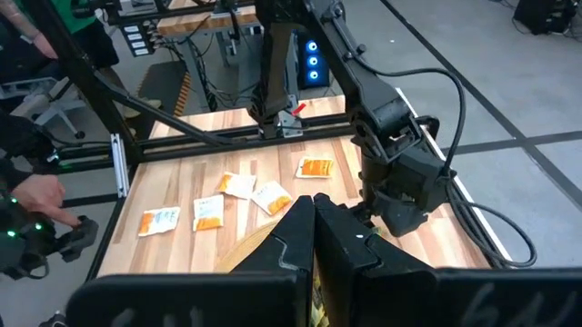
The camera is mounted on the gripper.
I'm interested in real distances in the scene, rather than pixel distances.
**How far does pixel (401, 84) sit from pixel (274, 95)? No need to be exact.**
Just about 2.05 metres.

**What is the distance between pixel (174, 227) and pixel (309, 57), measured point to point? No need to be exact.**
Roughly 1.92 metres.

**Along the viewing direction, how far away is pixel (281, 17)? No need to be exact.**
It's about 0.45 metres away.

**distance camera pixel (309, 57)
No need to be exact.**
It's about 2.26 metres away.

**Is pixel (502, 260) less than 1 metre out from the lens?**
yes

**Tell me: pixel (401, 84) or pixel (274, 95), which is nearer the camera?**
It looks like pixel (274, 95) is nearer.

**Give me the direct distance from pixel (365, 104) to pixel (281, 17). No need to be exact.**
It comes to 0.19 metres.

**Which is closer to the camera if you compare pixel (365, 104) and pixel (174, 227)?**
It looks like pixel (365, 104) is nearer.

